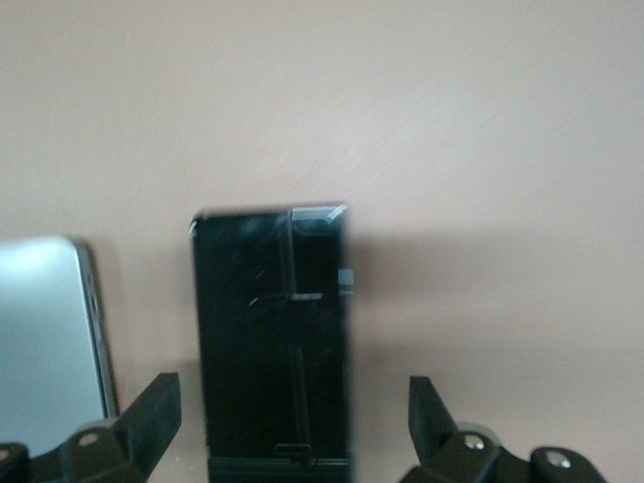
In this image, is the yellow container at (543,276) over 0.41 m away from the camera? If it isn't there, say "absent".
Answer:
absent
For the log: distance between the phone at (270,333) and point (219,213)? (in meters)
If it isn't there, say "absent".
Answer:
0.063 m.
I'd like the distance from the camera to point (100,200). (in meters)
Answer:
0.196 m.
